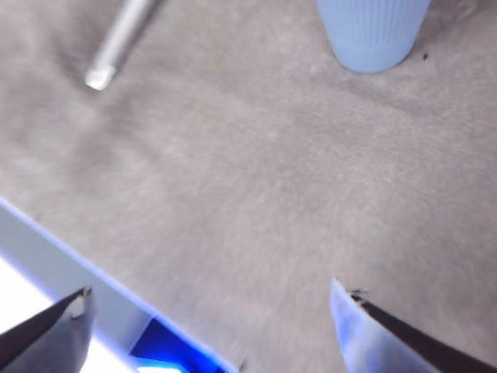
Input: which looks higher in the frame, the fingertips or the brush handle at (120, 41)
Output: the brush handle at (120, 41)
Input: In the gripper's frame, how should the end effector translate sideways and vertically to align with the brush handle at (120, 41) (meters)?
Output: 0.088 m to the left, 0.086 m up
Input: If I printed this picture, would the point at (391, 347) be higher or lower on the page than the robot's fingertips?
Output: lower
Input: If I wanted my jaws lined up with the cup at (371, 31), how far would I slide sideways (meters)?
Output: 0.092 m to the right
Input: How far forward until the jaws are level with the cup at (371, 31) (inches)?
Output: ~6.0 in
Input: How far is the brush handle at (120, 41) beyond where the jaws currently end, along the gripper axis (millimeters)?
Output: ~298 mm
